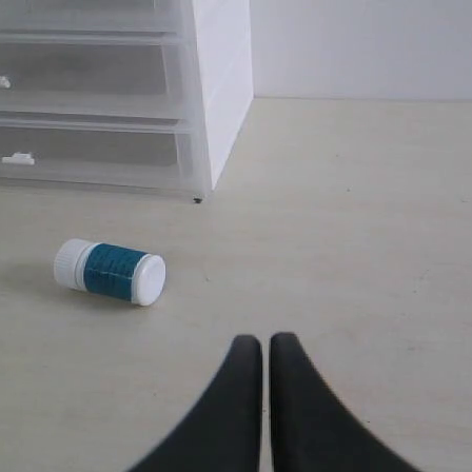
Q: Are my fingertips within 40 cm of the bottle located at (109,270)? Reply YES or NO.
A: YES
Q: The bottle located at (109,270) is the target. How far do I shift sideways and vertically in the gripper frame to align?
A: 10.6 cm to the left, 7.9 cm down
